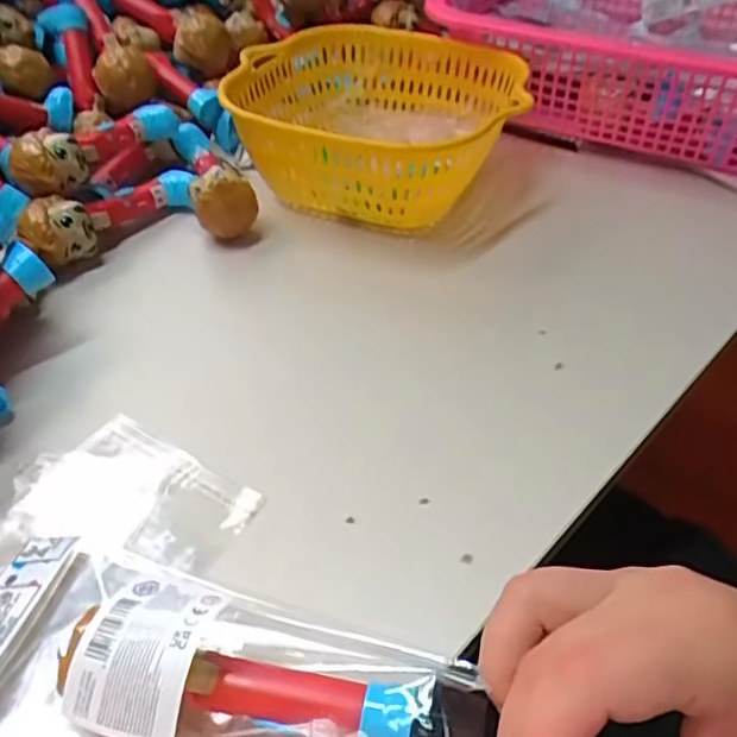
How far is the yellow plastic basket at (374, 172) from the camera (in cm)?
52.6
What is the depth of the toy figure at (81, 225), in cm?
46.7
